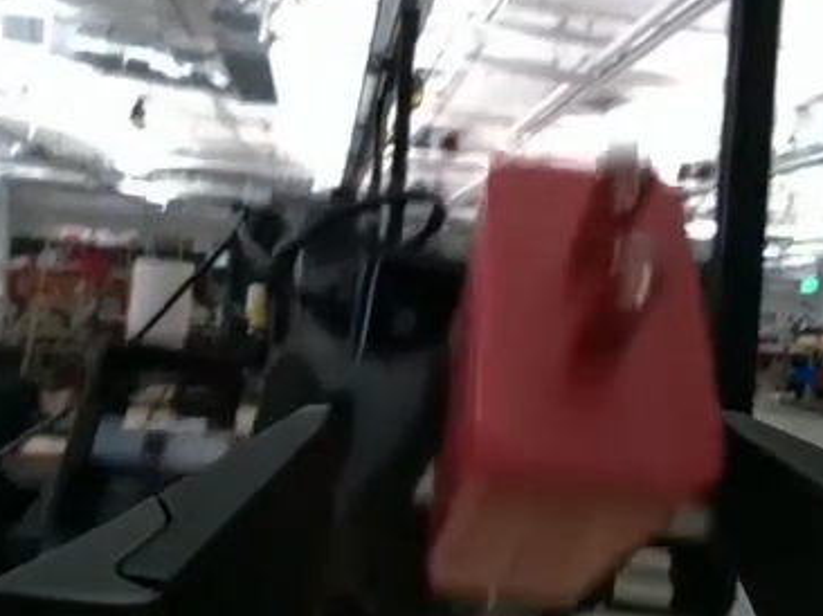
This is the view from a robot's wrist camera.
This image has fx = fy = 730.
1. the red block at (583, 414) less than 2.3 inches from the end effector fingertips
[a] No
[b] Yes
[b]
